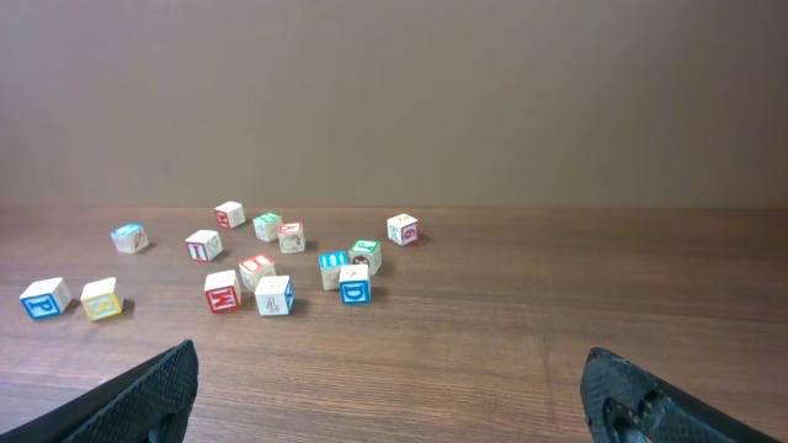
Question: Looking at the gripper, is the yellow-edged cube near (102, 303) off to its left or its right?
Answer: left

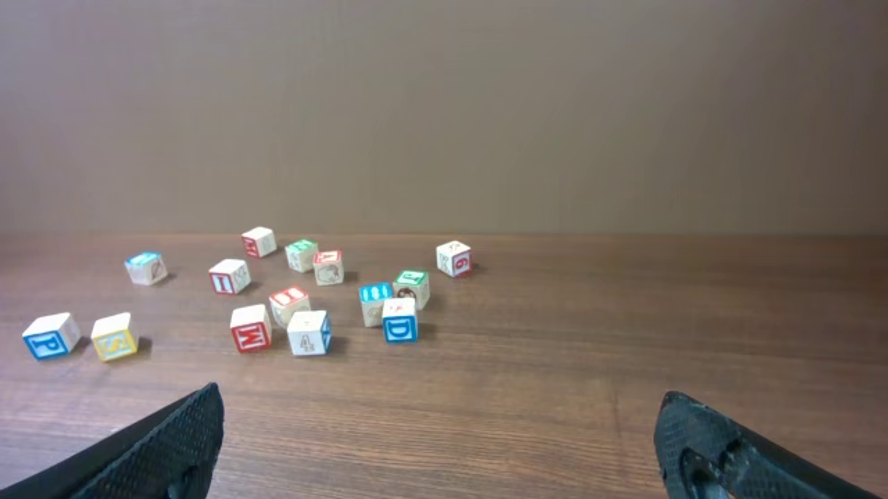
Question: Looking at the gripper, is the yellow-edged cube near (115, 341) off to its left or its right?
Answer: left

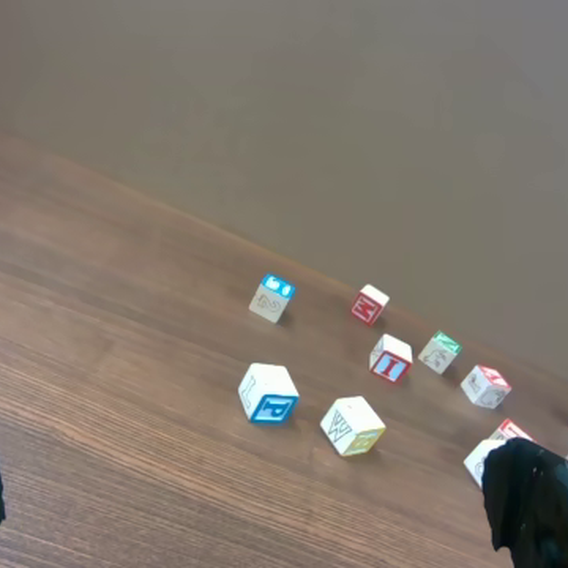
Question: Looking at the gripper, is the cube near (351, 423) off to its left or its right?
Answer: right

